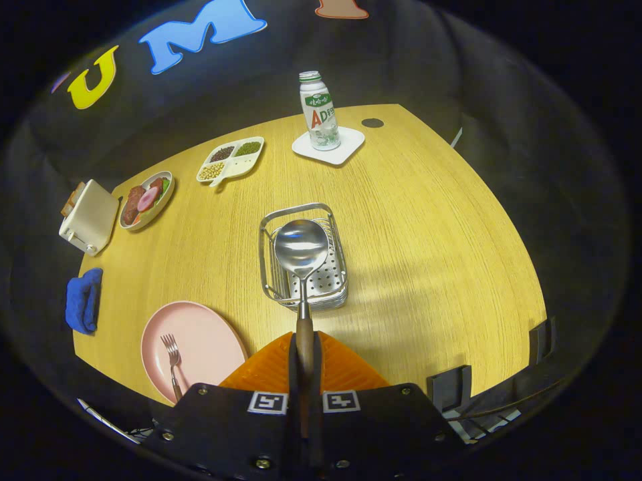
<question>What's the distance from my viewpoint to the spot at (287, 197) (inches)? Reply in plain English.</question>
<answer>14.2 in.</answer>
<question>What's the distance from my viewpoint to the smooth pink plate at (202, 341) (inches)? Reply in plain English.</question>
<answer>9.2 in.</answer>
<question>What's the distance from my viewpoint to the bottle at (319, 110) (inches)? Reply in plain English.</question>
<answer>12.9 in.</answer>
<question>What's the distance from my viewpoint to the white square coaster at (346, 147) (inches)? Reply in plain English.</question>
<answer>16.0 in.</answer>
